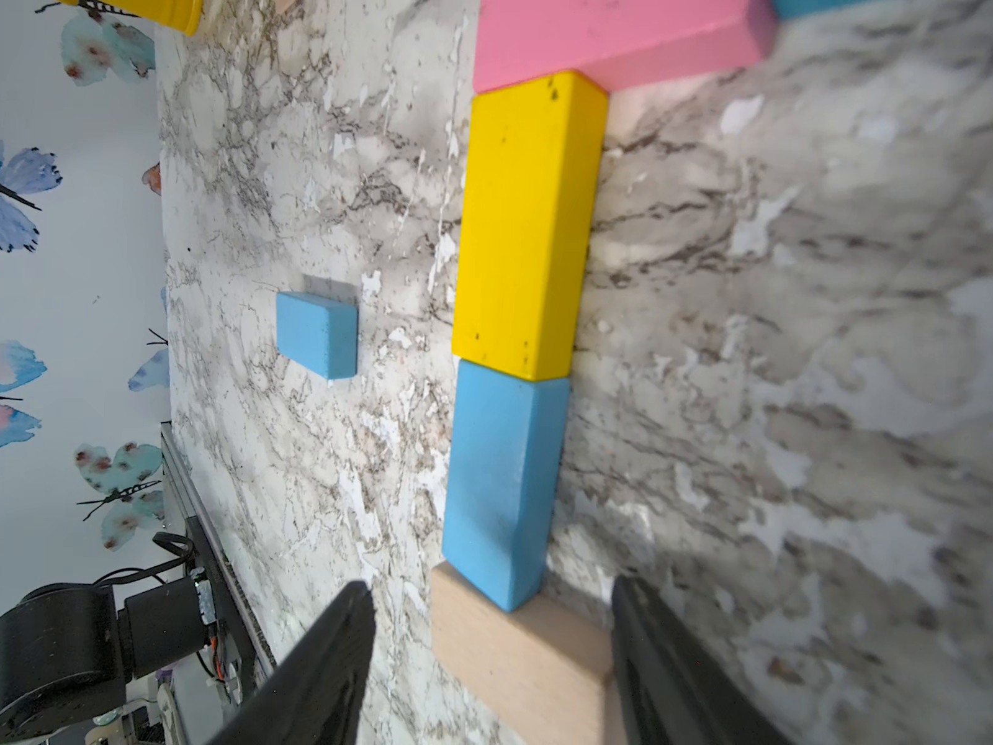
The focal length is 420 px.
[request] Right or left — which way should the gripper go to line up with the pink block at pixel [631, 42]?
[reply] Right
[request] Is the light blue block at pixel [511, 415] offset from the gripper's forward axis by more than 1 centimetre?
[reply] Yes
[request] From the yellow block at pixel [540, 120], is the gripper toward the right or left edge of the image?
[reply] Left
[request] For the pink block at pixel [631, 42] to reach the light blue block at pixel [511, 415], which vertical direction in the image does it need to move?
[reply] Down
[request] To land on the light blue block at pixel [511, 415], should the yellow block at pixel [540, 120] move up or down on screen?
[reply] Down
